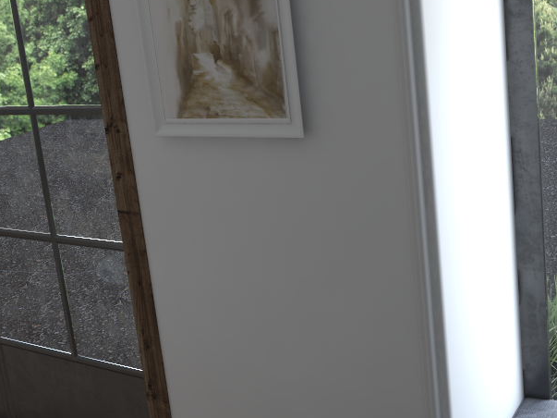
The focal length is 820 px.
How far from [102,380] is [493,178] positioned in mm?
1435

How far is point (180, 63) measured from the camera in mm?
1970

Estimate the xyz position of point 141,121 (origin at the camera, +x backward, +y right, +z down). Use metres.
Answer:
(-2.11, -0.36, -0.23)

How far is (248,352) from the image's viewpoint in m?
2.18

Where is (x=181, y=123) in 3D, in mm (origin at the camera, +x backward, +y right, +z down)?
(-2027, -243, -214)

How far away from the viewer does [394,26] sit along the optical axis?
1.70 meters

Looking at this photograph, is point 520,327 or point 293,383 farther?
point 520,327

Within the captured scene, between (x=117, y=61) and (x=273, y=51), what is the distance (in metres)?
0.49

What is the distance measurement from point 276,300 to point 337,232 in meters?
0.27

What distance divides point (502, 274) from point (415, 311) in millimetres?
464

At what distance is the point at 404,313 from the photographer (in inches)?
75.0

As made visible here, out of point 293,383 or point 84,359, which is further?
point 84,359

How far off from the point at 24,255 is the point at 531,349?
162cm

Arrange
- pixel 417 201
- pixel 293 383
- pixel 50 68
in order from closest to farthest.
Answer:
pixel 417 201 < pixel 293 383 < pixel 50 68

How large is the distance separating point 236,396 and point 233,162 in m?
0.66

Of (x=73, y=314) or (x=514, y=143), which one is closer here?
(x=514, y=143)

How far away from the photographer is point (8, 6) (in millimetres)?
2430

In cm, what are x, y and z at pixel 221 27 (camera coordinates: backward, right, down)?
(-188, -13, -42)

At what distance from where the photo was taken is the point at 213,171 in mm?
2048

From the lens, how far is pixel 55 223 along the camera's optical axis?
8.60 feet

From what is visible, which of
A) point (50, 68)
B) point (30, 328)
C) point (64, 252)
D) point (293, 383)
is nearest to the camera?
point (293, 383)

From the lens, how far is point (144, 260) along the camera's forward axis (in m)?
2.26

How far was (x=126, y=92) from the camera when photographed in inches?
83.1
